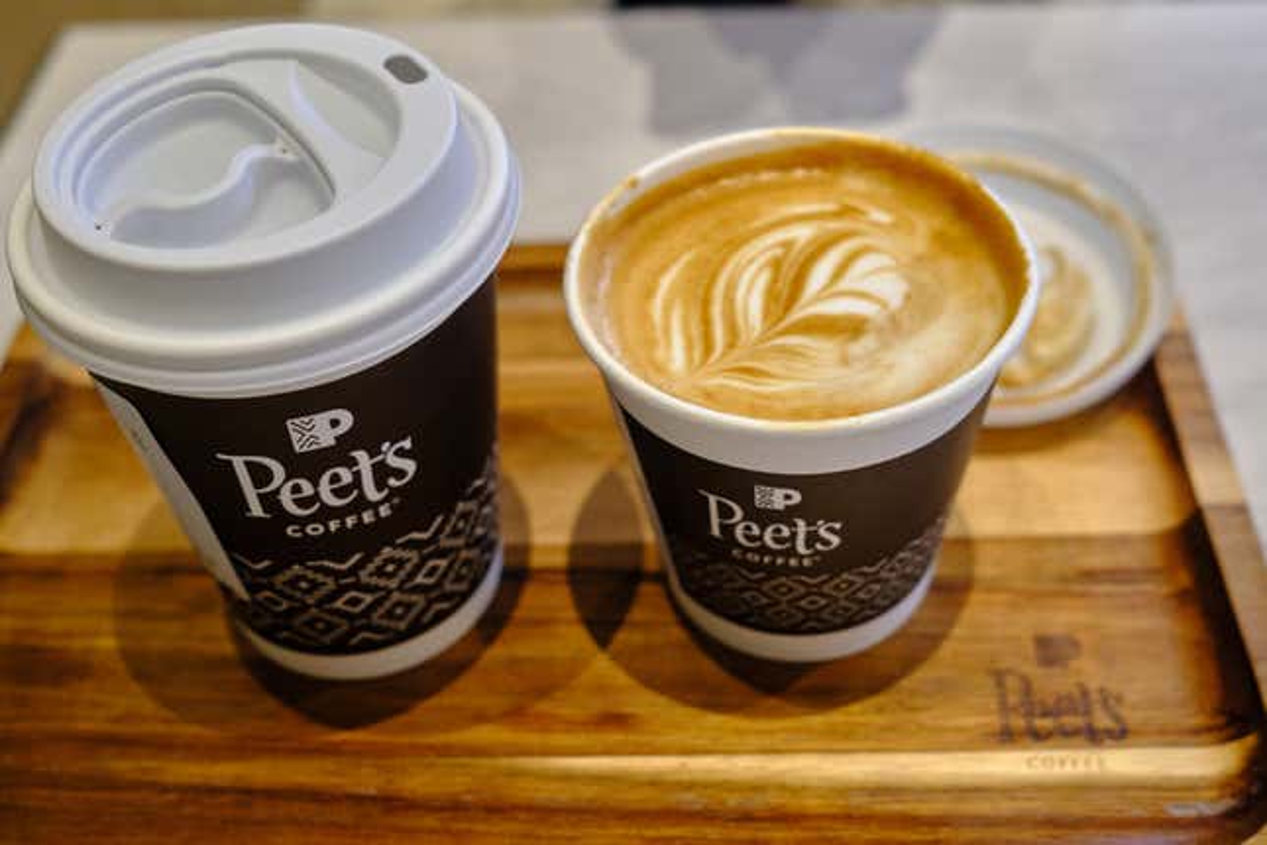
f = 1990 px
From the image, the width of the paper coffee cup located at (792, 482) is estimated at 8.2 cm.
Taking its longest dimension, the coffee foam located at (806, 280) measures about 8.6 cm.
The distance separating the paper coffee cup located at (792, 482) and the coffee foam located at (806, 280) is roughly 4.8 cm.
